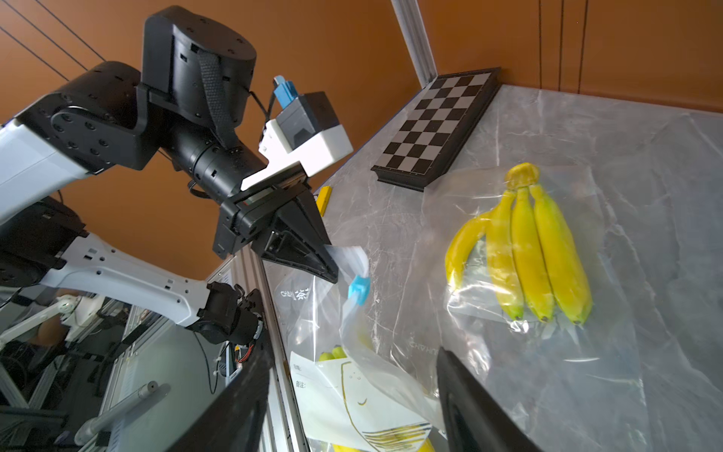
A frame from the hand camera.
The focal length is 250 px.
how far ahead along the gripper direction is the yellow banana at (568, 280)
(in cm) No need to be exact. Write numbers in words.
Seventeen centimetres

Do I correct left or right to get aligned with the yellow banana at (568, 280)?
Right

